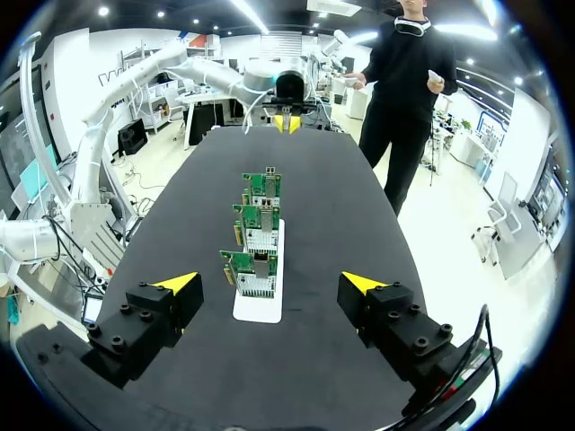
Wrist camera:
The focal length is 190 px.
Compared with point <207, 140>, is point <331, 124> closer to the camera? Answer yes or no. no
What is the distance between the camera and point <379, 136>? The camera is 95.8 centimetres from point <379, 136>.
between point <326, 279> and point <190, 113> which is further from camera Point <190, 113> is the more distant one.
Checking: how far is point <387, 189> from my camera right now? The depth is 110.4 centimetres.
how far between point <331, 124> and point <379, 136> Around 170.7 centimetres, point to point.
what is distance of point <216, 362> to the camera That's 21.2 centimetres.
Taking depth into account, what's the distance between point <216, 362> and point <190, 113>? Close to 274.4 centimetres.
